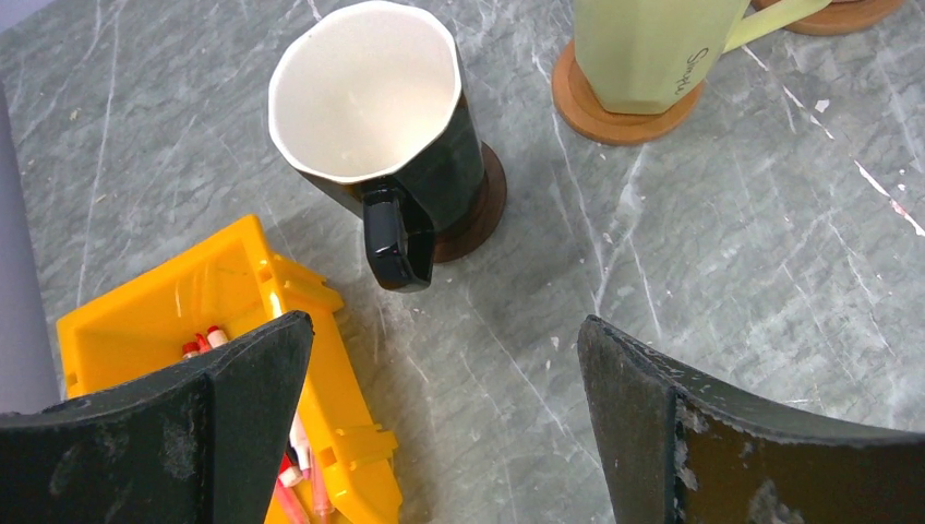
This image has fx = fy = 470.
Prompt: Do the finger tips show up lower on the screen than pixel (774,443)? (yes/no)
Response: No

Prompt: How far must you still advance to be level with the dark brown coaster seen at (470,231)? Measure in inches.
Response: 4.4 inches

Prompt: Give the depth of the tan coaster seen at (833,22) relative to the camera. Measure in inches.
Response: 10.8 inches

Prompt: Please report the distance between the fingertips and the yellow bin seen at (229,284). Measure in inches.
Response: 6.6 inches

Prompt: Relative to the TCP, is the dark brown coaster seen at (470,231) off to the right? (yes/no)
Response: Yes

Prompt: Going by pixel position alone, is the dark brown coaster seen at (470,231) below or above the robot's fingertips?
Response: Above

